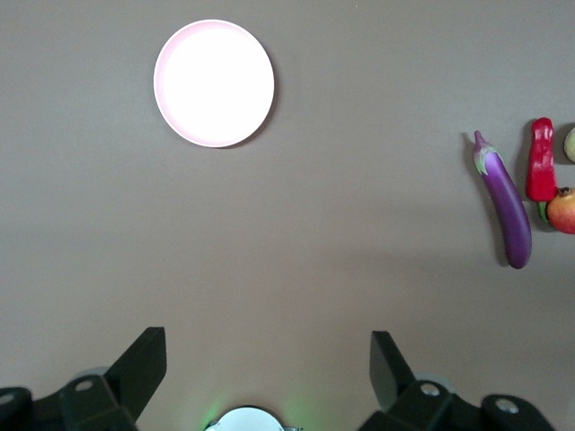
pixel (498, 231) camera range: 24in.
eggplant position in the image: (505, 208)
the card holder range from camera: Card holder not visible.
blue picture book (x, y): Blue picture book not found.
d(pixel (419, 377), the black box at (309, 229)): Not visible.
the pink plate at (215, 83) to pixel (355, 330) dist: 20in.
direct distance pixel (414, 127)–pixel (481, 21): 7in.
